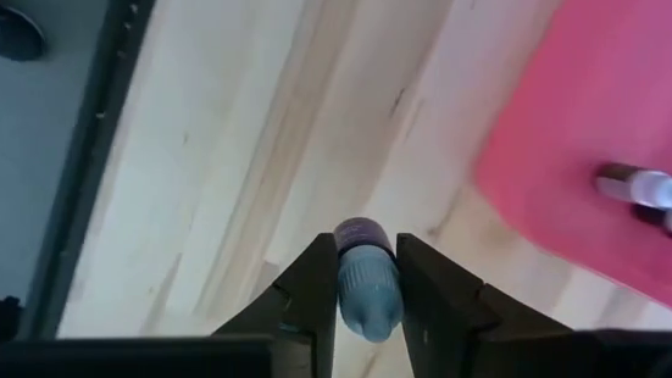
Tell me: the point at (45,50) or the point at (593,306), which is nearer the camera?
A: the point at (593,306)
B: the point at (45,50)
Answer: B: the point at (45,50)
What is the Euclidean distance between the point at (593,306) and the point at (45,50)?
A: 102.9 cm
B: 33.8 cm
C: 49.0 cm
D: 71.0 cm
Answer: B: 33.8 cm
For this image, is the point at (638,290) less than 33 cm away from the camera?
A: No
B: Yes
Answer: B: Yes
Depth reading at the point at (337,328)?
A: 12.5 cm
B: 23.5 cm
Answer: B: 23.5 cm
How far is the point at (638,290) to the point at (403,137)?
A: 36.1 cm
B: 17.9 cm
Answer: B: 17.9 cm
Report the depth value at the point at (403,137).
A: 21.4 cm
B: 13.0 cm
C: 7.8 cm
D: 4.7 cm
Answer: A: 21.4 cm
